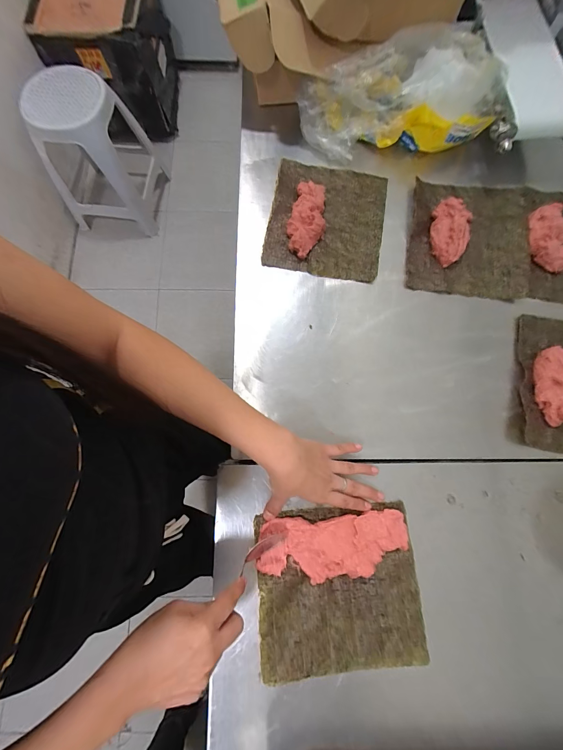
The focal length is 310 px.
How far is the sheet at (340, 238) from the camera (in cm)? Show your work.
Opposite edges: (270, 212), (382, 232)
Physical span ≈ 18.5 cm
Span in pixels = √((382 − 270)² + (232 − 212)²) = 114 px
Depth = focal length × physical span / span in pixels = 310 × 18.5 / 114 = 50.3 cm
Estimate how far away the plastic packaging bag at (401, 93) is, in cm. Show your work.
Opposite edges: (297, 104), (505, 79)
Physical span ≈ 33.6 cm
Span in pixels = √((505 − 297)² + (104 − 79)²) = 209 px
Depth = focal length × physical span / span in pixels = 310 × 33.6 / 209 = 49.8 cm
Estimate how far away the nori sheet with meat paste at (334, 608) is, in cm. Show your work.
Opposite edges: (258, 625), (421, 603)
Physical span ≈ 20.5 cm
Span in pixels = √((421 − 258)² + (625 − 603)²) = 164 px
Depth = focal length × physical span / span in pixels = 310 × 20.5 / 164 = 38.8 cm
